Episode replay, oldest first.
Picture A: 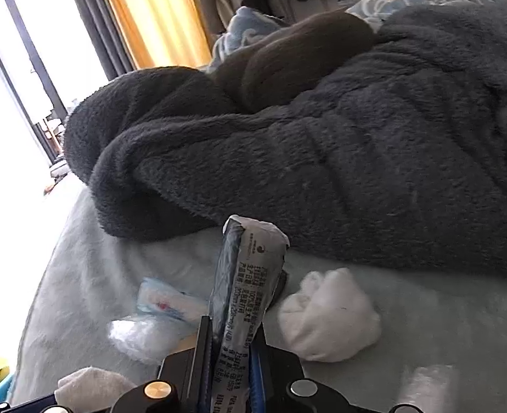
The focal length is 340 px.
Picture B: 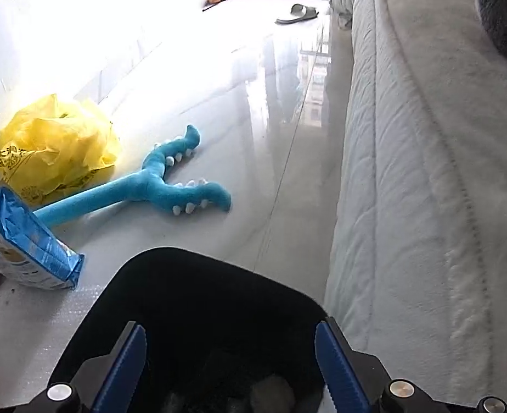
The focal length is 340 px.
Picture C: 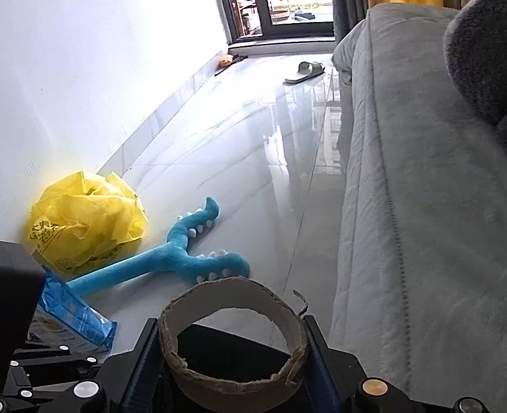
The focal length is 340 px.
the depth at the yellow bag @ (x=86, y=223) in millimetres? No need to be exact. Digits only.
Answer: 809
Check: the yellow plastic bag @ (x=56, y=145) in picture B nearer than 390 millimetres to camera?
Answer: No.
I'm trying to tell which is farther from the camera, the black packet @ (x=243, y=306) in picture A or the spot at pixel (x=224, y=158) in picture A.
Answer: spot at pixel (x=224, y=158) in picture A
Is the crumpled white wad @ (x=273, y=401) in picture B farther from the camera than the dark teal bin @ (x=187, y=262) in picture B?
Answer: Yes.
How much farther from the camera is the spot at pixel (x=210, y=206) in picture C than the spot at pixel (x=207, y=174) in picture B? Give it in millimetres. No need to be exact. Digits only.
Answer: 128
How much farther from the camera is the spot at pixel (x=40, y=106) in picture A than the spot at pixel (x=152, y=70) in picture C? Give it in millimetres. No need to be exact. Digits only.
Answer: 633
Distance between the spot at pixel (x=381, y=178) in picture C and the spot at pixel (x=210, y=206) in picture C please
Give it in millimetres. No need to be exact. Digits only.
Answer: 669
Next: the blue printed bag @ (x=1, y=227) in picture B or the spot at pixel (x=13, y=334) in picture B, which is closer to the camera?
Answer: blue printed bag @ (x=1, y=227) in picture B
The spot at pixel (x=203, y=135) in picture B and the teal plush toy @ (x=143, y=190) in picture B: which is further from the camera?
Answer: spot at pixel (x=203, y=135) in picture B
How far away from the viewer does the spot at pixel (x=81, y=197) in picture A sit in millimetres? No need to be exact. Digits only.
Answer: 546
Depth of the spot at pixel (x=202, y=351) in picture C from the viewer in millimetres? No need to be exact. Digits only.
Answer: 374
